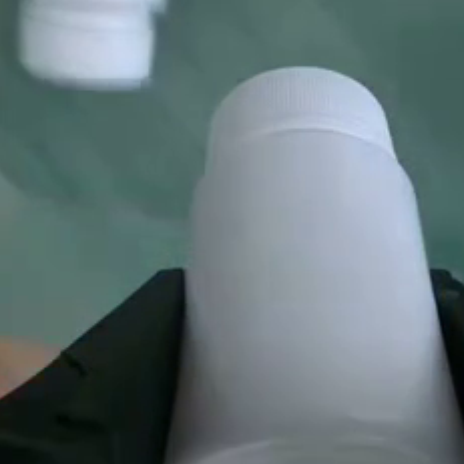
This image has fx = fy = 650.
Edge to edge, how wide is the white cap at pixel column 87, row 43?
Around 19 mm across.
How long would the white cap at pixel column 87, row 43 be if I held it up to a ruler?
I'd say 33 mm.
